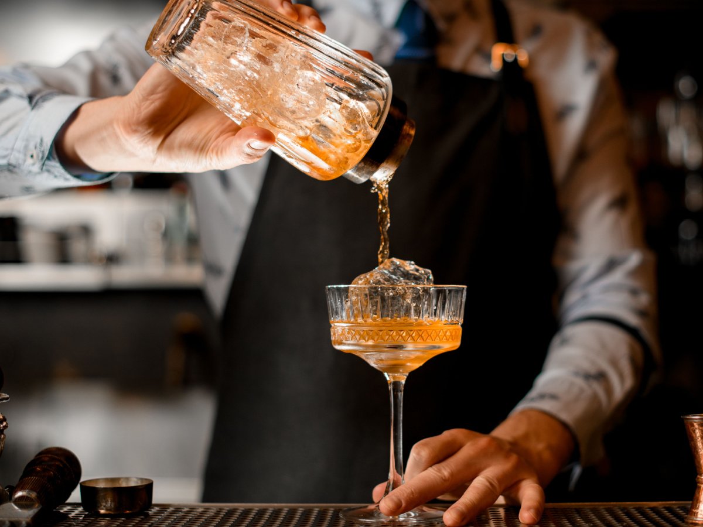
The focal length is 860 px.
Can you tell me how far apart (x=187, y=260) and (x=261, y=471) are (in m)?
1.67

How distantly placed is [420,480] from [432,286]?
21 cm

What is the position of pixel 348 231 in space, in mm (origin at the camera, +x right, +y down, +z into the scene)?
(-5, -58, 1541)

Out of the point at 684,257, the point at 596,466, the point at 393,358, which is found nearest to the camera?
the point at 393,358

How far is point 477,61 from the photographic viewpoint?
1.66 m

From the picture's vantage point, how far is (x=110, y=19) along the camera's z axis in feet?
10.8

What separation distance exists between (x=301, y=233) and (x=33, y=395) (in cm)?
213

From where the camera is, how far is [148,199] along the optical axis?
3.14 m

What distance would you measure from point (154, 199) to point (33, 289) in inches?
22.7

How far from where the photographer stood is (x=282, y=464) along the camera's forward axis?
1509 millimetres

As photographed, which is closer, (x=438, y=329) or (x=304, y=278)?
(x=438, y=329)

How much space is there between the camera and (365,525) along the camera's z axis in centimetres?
86

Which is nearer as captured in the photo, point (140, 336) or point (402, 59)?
point (402, 59)

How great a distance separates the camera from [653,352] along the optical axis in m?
1.46

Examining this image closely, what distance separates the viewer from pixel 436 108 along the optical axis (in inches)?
61.5

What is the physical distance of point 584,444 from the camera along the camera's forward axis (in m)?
1.29

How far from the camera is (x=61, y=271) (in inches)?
118

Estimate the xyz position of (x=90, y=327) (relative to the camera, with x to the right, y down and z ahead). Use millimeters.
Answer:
(-993, 244, 3313)

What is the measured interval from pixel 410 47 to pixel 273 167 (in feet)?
1.10

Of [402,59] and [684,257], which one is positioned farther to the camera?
[684,257]

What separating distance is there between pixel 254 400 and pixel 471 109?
0.66 m

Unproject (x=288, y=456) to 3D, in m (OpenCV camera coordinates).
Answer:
(-0.11, 0.34, 1.51)

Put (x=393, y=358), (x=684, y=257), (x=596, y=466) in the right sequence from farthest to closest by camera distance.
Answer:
(x=684, y=257), (x=596, y=466), (x=393, y=358)
